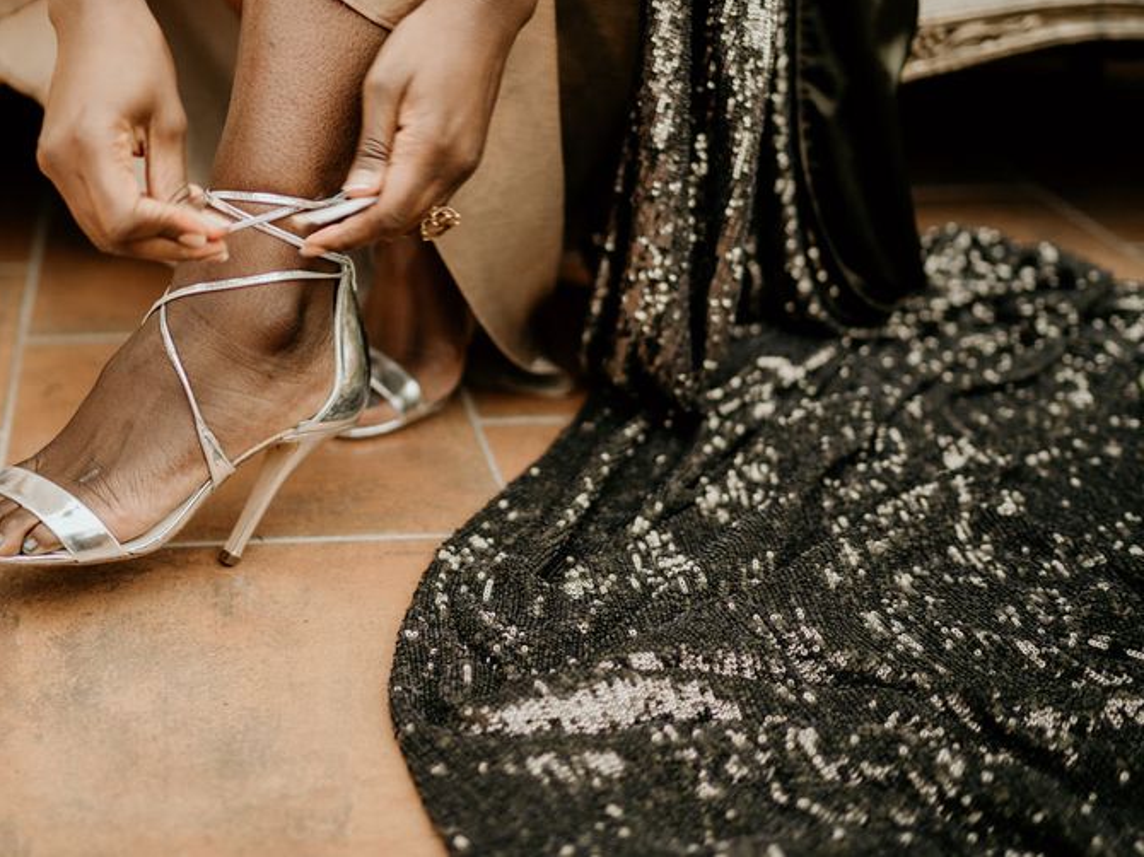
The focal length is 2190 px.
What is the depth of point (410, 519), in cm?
123.3
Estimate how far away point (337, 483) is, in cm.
126.9
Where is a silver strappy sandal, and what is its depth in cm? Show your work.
Pixel: (291, 441)
Edges: (52, 564), (373, 198)
Span in the image = √((373 − 52)² + (564 − 198)²) = 487 px
Real span ≈ 25.0 cm
Depth = focal length × real span / span in the image = 2190 × 25.0 / 487 = 112.4 cm
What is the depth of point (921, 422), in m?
1.335
